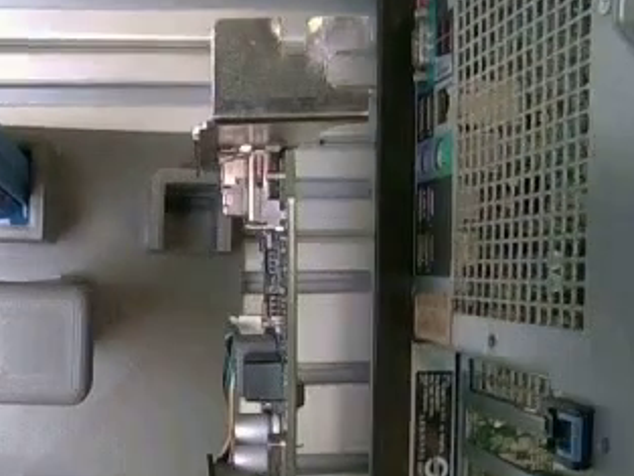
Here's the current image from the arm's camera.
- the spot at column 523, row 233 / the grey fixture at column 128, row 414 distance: 17 centimeters
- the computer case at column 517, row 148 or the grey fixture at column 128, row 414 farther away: the grey fixture
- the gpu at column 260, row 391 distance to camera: 14 centimeters
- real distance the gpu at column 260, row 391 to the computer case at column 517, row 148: 14 centimeters
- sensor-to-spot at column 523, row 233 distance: 25 centimeters
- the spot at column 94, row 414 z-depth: 32 centimeters
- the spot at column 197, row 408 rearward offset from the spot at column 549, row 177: 9 centimeters
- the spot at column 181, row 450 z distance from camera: 33 centimeters
